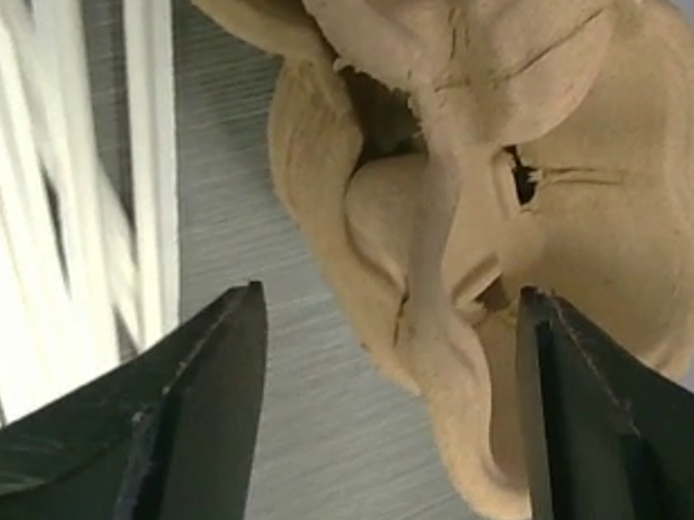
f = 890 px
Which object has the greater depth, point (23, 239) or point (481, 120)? Point (23, 239)
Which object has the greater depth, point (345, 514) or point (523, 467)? Point (345, 514)
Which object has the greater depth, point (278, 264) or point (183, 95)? Point (278, 264)
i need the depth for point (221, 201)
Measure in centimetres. 27.7 centimetres
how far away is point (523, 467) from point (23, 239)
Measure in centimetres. 15.2 centimetres
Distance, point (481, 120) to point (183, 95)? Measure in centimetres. 11.9 centimetres
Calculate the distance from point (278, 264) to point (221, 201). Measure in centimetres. 3.1 centimetres
